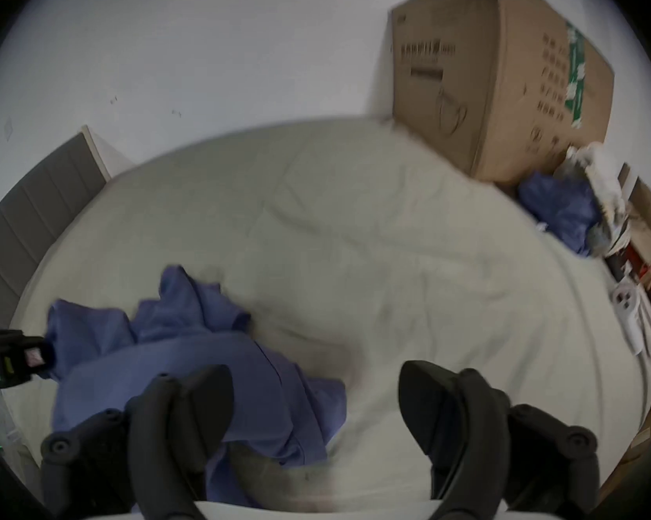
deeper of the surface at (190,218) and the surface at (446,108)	the surface at (446,108)
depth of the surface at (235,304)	215 mm
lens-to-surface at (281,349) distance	186 mm
